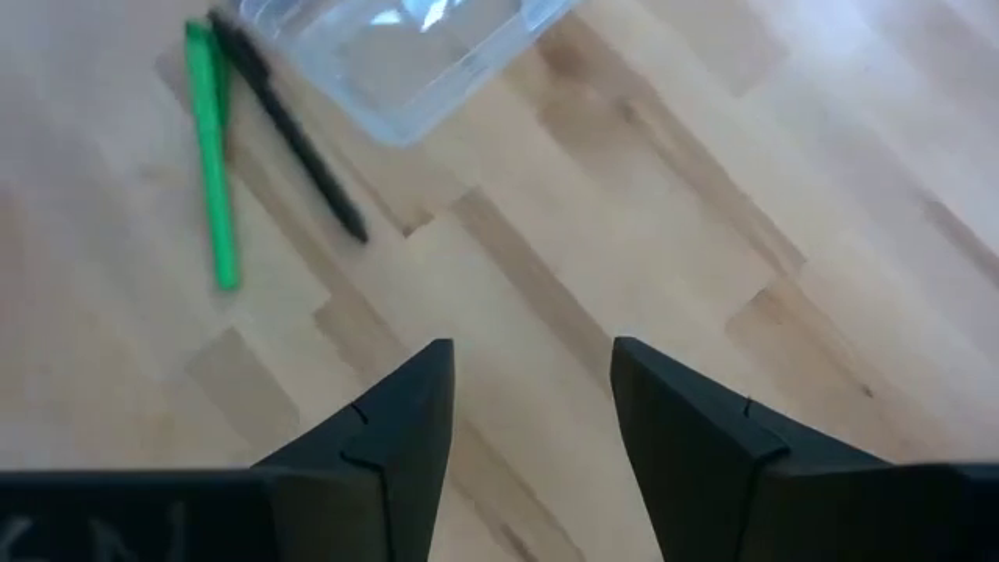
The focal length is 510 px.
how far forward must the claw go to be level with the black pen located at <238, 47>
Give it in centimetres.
18.3 cm
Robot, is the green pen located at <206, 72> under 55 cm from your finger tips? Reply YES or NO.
YES
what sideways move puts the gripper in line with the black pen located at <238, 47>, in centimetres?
Left: 14.1 cm
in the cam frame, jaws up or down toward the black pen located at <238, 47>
Up
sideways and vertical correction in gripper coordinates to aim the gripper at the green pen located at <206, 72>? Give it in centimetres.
Left: 15.3 cm, up: 6.4 cm
